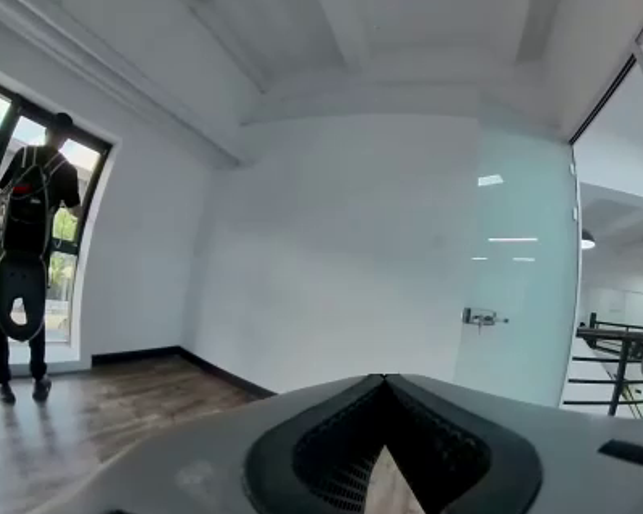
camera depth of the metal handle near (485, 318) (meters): 0.9
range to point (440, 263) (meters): 1.5
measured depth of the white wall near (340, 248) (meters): 1.8
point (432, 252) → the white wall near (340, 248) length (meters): 0.7
